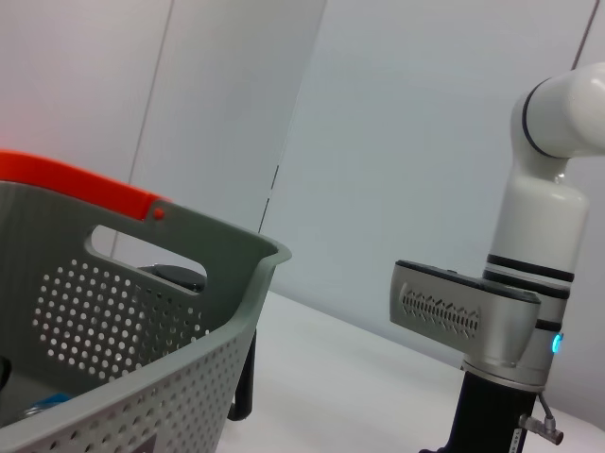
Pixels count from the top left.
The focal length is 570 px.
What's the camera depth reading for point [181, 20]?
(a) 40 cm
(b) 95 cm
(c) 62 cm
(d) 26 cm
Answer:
c
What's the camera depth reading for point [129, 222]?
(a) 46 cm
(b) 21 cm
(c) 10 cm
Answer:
a
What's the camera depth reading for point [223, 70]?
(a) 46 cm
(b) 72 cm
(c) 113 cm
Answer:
b
